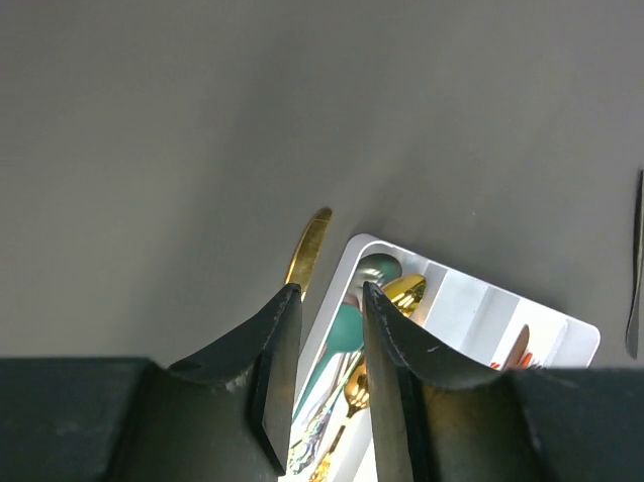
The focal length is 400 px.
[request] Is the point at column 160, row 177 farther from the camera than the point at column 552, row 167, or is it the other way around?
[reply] the point at column 552, row 167
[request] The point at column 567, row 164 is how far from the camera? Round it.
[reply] 37 centimetres
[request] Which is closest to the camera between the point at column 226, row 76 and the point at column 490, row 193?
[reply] the point at column 226, row 76
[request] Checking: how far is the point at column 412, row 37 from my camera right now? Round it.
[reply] 32 centimetres
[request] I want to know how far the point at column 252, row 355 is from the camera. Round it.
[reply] 8 centimetres
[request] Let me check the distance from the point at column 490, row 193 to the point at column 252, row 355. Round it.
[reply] 33 centimetres
